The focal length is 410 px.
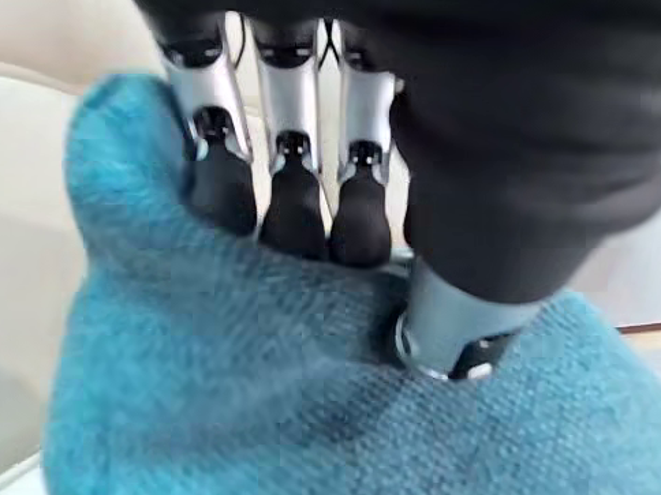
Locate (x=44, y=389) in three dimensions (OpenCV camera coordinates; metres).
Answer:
(-0.130, 0.065, 0.199)

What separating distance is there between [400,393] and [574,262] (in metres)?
0.050

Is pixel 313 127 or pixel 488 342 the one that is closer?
pixel 488 342

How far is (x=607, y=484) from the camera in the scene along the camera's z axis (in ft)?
0.259

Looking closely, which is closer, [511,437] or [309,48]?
[511,437]

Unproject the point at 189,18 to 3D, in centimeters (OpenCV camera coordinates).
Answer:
(-2.5, -4.0, 7.3)

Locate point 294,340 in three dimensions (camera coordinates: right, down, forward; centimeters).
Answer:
(-0.8, 2.2, 9.9)

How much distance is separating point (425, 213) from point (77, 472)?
8.4cm

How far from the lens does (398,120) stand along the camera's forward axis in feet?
0.213

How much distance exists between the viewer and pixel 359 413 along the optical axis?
95 millimetres

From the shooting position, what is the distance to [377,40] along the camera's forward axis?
0.177 ft

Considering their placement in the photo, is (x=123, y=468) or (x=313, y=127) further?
(x=313, y=127)

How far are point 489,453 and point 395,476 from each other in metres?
0.021

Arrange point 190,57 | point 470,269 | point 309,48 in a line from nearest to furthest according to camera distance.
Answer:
1. point 470,269
2. point 190,57
3. point 309,48

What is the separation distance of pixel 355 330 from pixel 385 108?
7.5 cm

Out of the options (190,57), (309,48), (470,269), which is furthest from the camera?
(309,48)

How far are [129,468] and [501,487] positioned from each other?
0.075m

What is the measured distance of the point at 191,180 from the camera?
0.120 meters

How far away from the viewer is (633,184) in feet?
0.170

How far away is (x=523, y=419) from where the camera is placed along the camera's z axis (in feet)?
0.290

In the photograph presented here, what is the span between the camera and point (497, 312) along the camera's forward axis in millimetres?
83

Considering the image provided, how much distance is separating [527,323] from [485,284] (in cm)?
2.4

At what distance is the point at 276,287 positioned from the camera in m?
0.102
